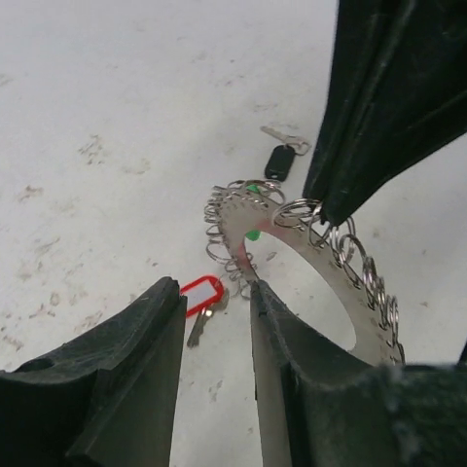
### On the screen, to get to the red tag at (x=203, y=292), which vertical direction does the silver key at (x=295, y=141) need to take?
down

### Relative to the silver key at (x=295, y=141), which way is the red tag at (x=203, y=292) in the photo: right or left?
left

